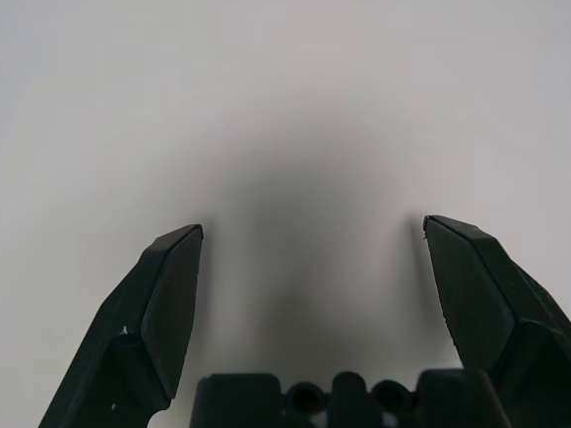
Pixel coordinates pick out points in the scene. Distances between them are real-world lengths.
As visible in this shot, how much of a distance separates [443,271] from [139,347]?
0.266 feet

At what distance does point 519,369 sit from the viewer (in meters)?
0.076

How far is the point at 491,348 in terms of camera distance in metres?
0.081

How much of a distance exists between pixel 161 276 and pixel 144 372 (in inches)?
0.83

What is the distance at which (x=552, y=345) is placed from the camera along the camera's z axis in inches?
2.74

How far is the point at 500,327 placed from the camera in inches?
3.07

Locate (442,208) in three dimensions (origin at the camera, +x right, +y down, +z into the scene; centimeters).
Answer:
(5.2, -0.2, 13.0)

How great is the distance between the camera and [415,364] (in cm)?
11.9

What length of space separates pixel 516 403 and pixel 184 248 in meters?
0.086

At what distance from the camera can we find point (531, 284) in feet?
0.268

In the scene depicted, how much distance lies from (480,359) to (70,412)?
8.2cm

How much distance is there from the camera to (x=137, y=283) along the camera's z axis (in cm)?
8.8

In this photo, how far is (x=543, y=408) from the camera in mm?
71

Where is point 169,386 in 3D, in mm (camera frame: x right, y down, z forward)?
(-26, 39, 87)

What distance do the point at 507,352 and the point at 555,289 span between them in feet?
0.193

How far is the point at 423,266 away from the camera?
12.6 centimetres

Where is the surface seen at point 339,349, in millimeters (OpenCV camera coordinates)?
(17, 43, 123)
